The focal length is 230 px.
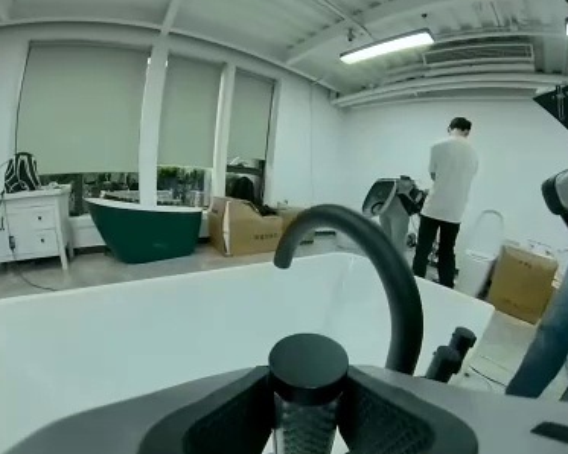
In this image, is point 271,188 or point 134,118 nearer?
point 134,118

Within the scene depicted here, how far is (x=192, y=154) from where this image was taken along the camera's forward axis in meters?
2.916

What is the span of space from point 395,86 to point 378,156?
3.707 feet

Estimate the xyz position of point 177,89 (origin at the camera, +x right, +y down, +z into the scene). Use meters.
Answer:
(-1.338, -1.745, 2.603)

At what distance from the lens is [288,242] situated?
0.898 ft

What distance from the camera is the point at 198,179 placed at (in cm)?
305.3

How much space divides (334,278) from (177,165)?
261.8 cm

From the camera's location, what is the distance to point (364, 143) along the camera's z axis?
3.785 m

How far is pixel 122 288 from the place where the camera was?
573mm

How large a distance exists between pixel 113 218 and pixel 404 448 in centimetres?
240.8

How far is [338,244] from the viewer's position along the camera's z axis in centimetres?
353.3

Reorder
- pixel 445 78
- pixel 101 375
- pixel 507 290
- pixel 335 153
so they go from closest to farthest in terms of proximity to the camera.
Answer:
pixel 101 375 < pixel 507 290 < pixel 445 78 < pixel 335 153

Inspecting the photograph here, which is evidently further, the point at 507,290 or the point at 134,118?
the point at 134,118

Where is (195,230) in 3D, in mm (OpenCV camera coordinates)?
(-969, 31, 2463)

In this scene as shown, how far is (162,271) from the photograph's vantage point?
1.989 m

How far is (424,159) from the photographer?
2.959 metres

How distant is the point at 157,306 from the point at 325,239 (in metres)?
3.358

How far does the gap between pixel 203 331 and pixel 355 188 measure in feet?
12.443

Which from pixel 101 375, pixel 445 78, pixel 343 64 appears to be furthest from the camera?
pixel 343 64

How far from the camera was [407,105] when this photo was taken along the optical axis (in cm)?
309.9

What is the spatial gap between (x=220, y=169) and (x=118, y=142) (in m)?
1.302

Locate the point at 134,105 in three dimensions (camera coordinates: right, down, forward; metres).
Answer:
(-1.767, -1.466, 2.383)

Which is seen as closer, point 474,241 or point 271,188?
point 474,241
